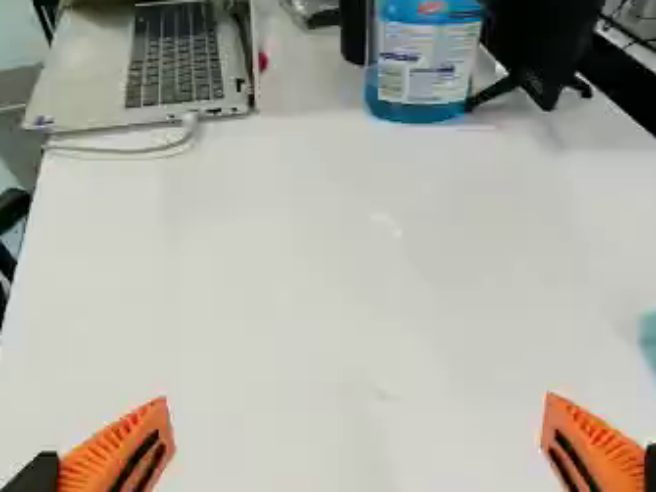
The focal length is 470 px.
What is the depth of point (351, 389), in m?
0.293
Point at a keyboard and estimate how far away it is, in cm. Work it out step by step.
Pixel: (175, 57)
Edge pixels: (131, 57), (218, 48)
Size in pixels = √((218 - 131)² + (57 - 48)²) = 87 px
True size ≈ 10.0 cm
Depth = focal length · true size / size in pixels = 470 · 10.0 / 87 = 54.0 cm
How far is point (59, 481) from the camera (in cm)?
12.3
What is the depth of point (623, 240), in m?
0.384
